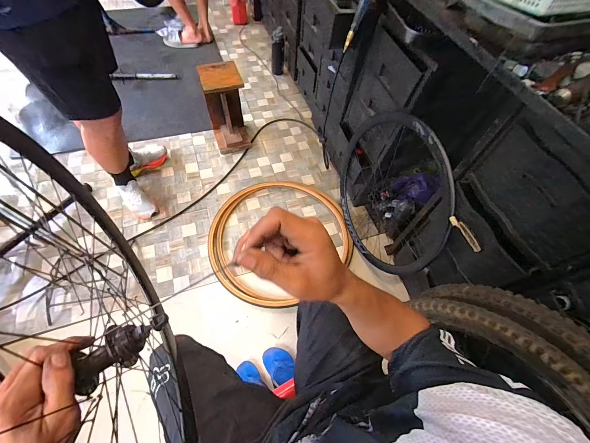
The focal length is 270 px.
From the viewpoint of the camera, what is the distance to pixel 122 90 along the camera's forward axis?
72.17 inches

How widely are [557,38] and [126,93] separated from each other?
2156mm

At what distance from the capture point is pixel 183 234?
51.16 inches

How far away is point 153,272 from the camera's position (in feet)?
3.918

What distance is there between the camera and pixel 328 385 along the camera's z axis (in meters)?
0.538

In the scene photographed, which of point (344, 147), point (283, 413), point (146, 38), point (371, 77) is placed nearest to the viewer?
point (283, 413)

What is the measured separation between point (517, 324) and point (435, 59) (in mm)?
754

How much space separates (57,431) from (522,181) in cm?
89.4

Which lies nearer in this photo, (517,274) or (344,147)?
(517,274)

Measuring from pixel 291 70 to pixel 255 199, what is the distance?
3.645 ft

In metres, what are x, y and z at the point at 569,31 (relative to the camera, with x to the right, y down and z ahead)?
(0.640, -0.444, 0.636)

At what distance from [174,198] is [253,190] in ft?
1.332

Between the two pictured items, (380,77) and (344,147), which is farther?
(344,147)

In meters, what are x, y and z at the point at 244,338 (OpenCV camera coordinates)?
(-0.200, 0.461, 1.079)

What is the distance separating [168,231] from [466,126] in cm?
125.2

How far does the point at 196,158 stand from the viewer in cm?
154.5

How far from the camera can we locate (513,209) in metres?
0.681

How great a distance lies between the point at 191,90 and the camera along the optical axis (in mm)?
1856

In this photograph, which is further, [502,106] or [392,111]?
[392,111]

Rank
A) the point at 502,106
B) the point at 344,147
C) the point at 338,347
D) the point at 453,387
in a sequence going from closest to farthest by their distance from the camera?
the point at 453,387 < the point at 338,347 < the point at 502,106 < the point at 344,147

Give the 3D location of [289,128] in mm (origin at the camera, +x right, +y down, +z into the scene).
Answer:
(-32, -591, 1730)

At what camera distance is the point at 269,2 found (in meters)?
2.052

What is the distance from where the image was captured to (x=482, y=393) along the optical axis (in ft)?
0.801
